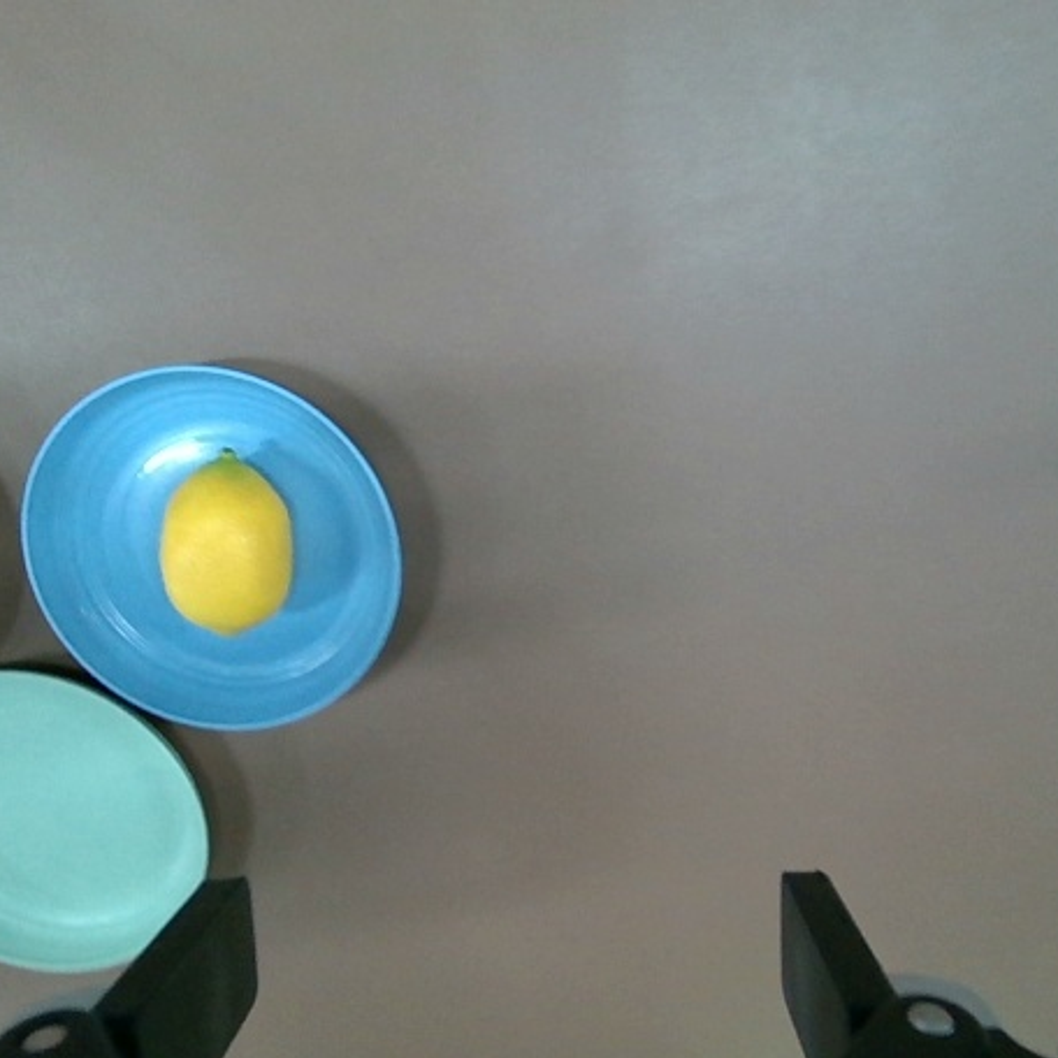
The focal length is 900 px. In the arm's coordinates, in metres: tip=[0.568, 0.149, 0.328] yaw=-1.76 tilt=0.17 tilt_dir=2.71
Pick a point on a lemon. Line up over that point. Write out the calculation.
Lemon: pixel (226, 544)
Going straight down, the gripper lands at: (577, 498)
Offset right in the picture ≈ -0.166 m
Offset up in the picture ≈ -0.006 m
Picture right, in the arm's axes = (cos(yaw), sin(yaw)) = (cos(-1.76), sin(-1.76)) = (-0.188, -0.982)
Picture up, in the arm's axes = (-sin(yaw), cos(yaw)) = (0.982, -0.188)
Move = offset right * picture right + offset up * picture up = -0.166 * (-0.188, -0.982) + (-0.006) * (0.982, -0.188) = (0.025, 0.164) m
New position = tip + move = (0.568, 0.149) + (0.025, 0.164) = (0.593, 0.313) m
Distance to move = sqrt(0.025^2 + 0.164^2) = 0.166 m
Lined up already (within 0.02 m)? 0.166 >= 0.02, so no
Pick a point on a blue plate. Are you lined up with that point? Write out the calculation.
Blue plate: pixel (93, 548)
Going straight down, the gripper lands at: (577, 498)
Offset right in the picture ≈ -0.258 m
Offset up in the picture ≈ -0.021 m
Picture right, in the arm's axes = (cos(yaw), sin(yaw)) = (cos(-1.76), sin(-1.76)) = (-0.188, -0.982)
Picture up, in the arm's axes = (-sin(yaw), cos(yaw)) = (0.982, -0.188)
Move = offset right * picture right + offset up * picture up = -0.258 * (-0.188, -0.982) + (-0.021) * (0.982, -0.188) = (0.028, 0.257) m
New position = tip + move = (0.568, 0.149) + (0.028, 0.257) = (0.596, 0.406) m
Distance to move = sqrt(0.028^2 + 0.257^2) = 0.259 m
Lined up (within 0.02 m)? 0.259 >= 0.02, so no
